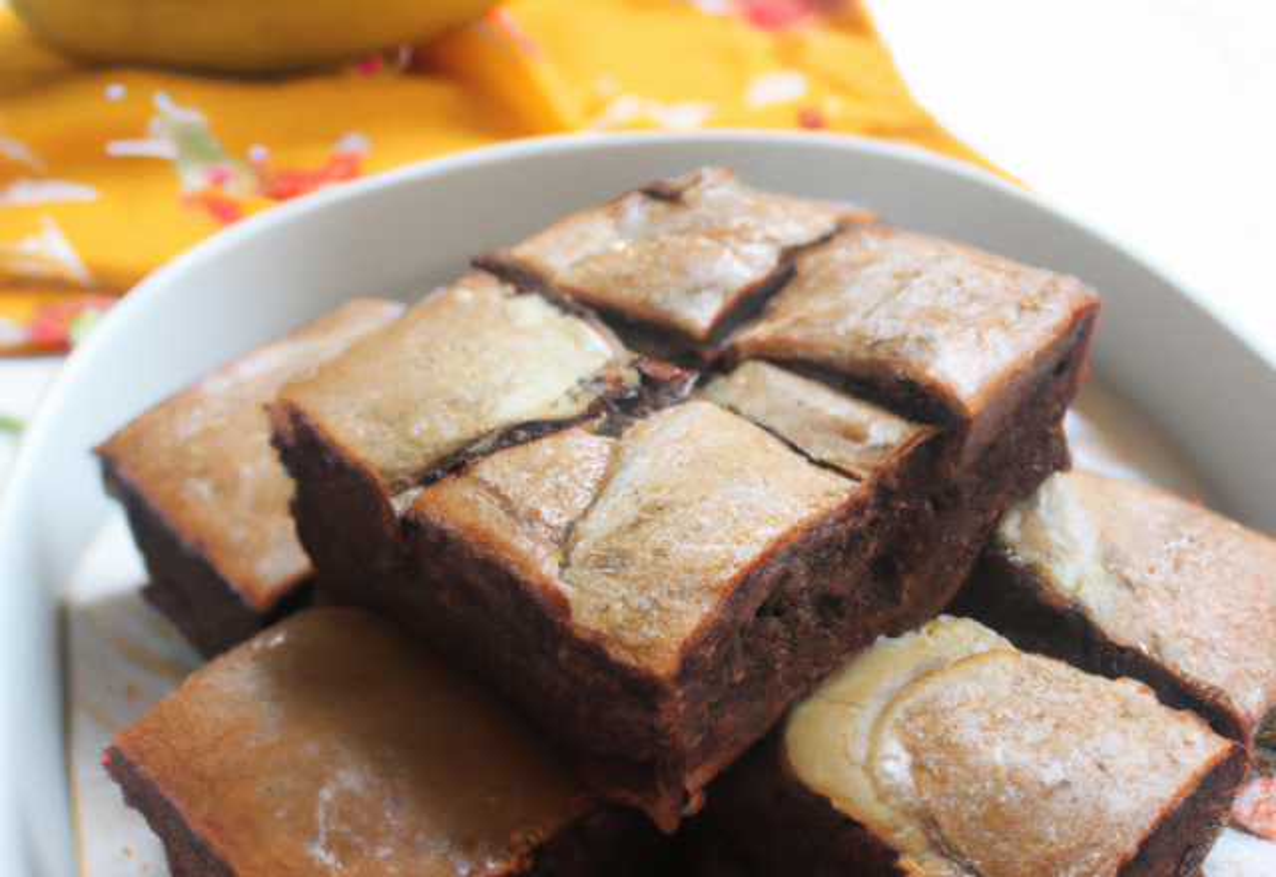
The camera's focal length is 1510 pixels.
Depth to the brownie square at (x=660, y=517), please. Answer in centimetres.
15.8
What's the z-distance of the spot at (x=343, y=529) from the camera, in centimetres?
18.2
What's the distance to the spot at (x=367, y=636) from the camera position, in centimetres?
18.3
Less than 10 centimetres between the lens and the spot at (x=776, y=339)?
Nope.
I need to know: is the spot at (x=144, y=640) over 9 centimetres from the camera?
Yep.
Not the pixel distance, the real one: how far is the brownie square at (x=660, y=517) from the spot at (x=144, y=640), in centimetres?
9.4
